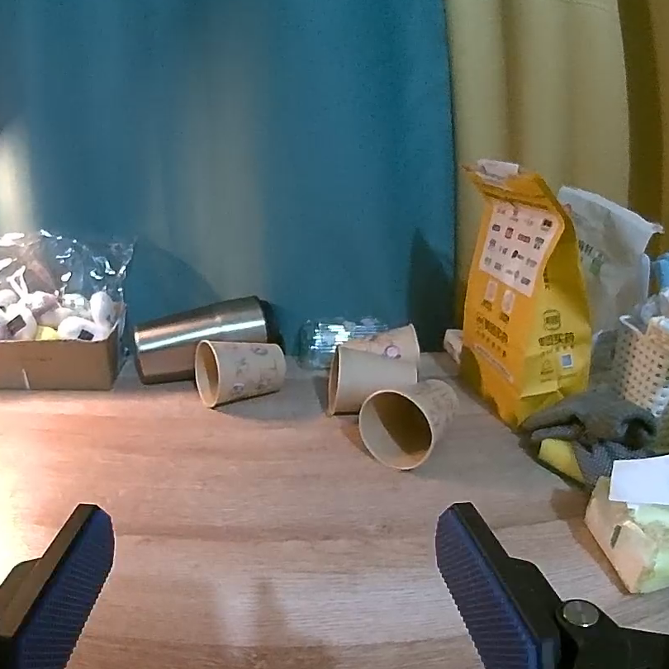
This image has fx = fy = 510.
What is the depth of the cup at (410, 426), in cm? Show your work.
Real span ≈ 7.2 cm
Endpoints: (403, 388), (418, 465)
Span in pixels = sqrt((418 - 403)^2 + (465 - 388)^2) = 78 px
Distance from the camera = focal length * real span / span in pixels = 510 * 7.2 / 78 = 47.1 cm
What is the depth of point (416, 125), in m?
0.561
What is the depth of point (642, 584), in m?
0.258
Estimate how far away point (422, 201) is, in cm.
60.7
